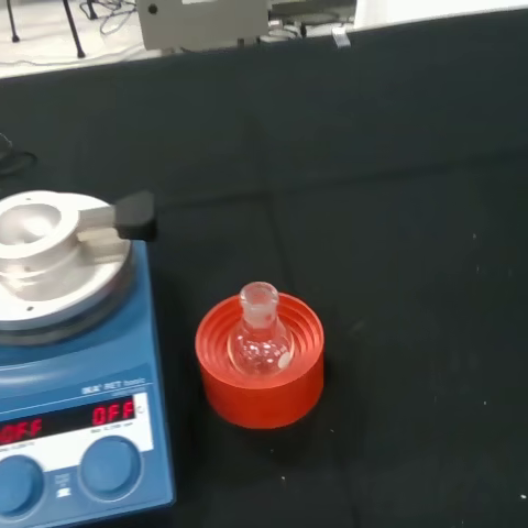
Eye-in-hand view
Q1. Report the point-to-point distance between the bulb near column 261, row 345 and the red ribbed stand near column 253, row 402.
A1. 4.0 centimeters

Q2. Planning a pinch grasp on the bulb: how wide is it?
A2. 3.9 centimeters

